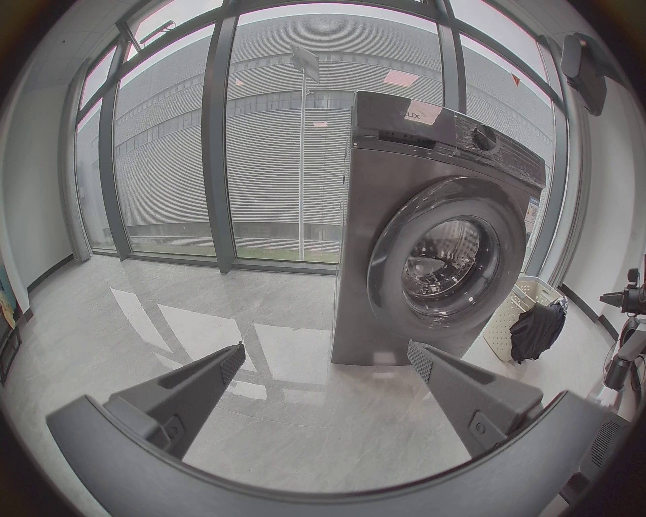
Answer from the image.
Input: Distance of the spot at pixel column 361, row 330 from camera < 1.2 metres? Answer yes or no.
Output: yes
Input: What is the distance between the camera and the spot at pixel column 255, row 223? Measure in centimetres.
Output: Close to 117.6 centimetres.
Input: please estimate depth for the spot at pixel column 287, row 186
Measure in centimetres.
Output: Estimated at 105.3 centimetres.
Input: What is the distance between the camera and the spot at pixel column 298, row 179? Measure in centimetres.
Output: Close to 103.0 centimetres.
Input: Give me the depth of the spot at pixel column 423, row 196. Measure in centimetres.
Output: Roughly 30.7 centimetres from the viewpoint.
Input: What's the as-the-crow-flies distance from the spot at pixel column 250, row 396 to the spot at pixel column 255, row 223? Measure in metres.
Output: Approximately 1.029 metres.
